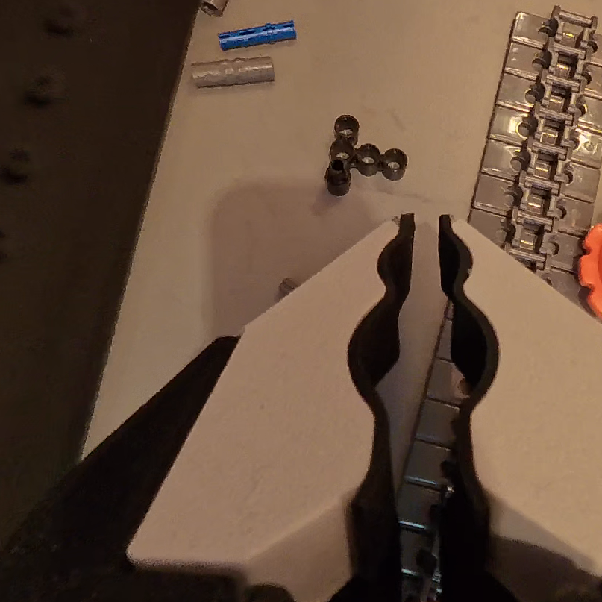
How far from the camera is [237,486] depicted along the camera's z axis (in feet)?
0.245

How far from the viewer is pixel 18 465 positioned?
166 mm

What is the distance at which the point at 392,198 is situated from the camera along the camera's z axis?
186 mm

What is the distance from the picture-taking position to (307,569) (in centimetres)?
7.0

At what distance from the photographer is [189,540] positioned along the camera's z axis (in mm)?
70

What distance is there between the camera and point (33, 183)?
17.4 cm

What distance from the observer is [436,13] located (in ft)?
0.636

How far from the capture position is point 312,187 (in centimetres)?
18.8

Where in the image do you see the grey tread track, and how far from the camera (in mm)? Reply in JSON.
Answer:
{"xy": [551, 137], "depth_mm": 181}
